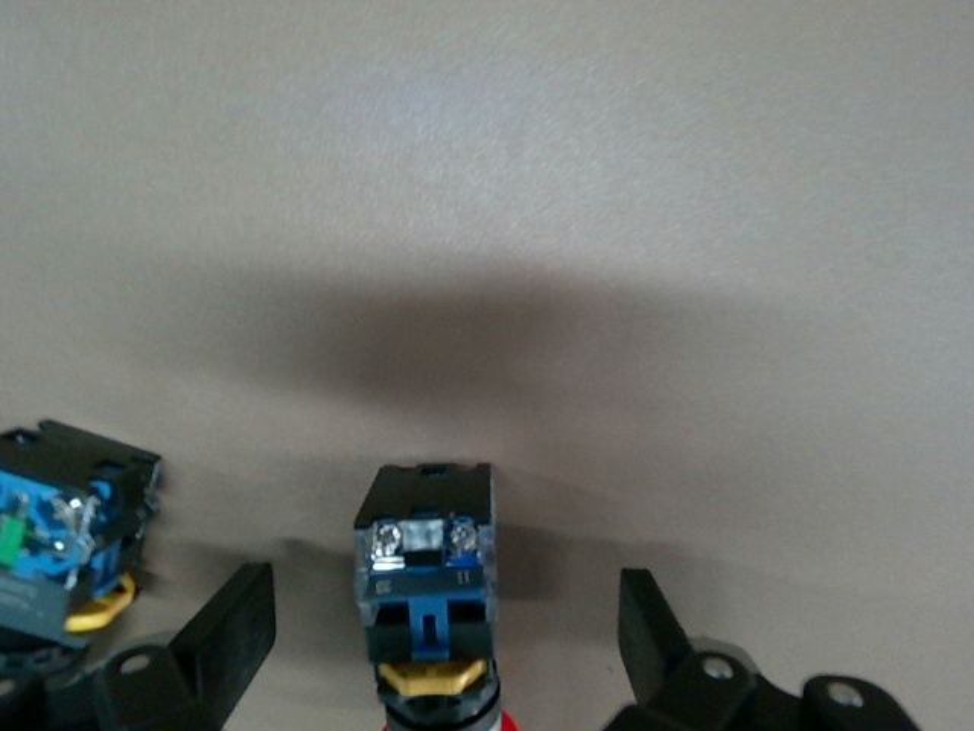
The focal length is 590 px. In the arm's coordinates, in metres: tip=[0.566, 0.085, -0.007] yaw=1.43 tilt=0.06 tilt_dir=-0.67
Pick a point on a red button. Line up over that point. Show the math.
Red button: pixel (428, 567)
Going straight down, the gripper lands at: (452, 582)
Offset right in the picture ≈ -0.001 m
Offset up in the picture ≈ 0.024 m
Picture right, in the arm's axes = (cos(yaw), sin(yaw)) = (cos(1.43), sin(1.43)) = (0.140, 0.990)
Picture up, in the arm's axes = (-sin(yaw), cos(yaw)) = (-0.990, 0.140)
Move = offset right × picture right + offset up × picture up = -0.001 × (0.140, 0.990) + 0.024 × (-0.990, 0.140) = (-0.024, 0.002) m
Goal = tip + move = (0.566, 0.085) + (-0.024, 0.002) = (0.542, 0.087) m
Length of the move = √((-0.024)² + 0.002²) = 0.024 m
Lined up already (within 0.02 m)? 0.024 ≥ 0.02, so no
